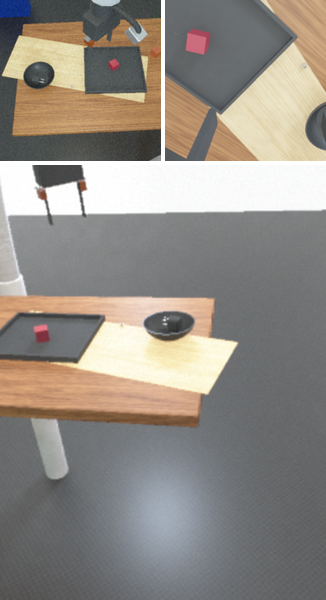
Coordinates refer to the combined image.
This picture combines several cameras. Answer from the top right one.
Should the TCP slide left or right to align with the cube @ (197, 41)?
left
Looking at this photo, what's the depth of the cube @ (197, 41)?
365 millimetres
